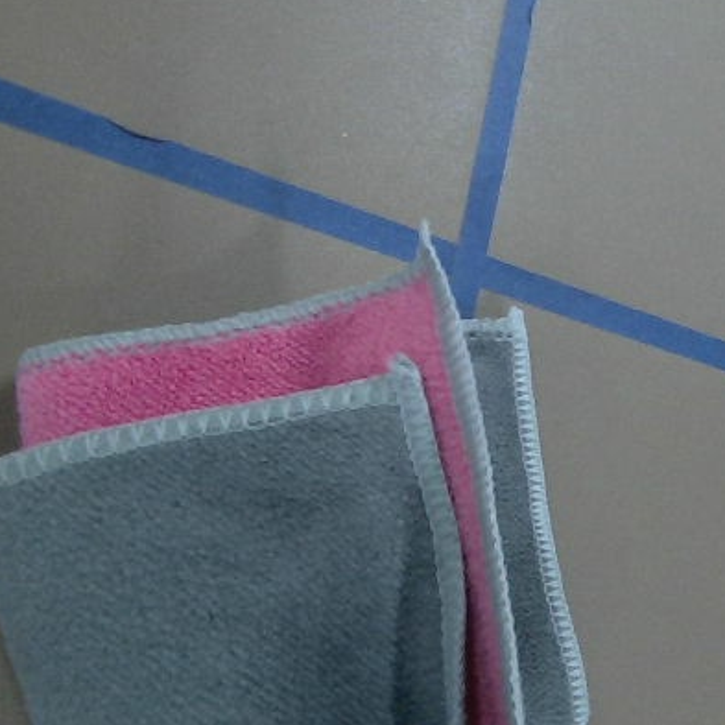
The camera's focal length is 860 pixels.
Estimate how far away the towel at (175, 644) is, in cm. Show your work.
Real size ≈ 9.9 cm
Edges: (19, 681), (462, 577)
Size in the image = √((462 − 19)² + (681 − 577)²) = 455 px
Depth = focal length × real size / size in the image = 860 × 9.9 / 455 = 18.7 cm
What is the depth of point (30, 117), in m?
0.207
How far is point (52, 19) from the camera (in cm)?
21.0
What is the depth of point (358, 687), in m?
0.190
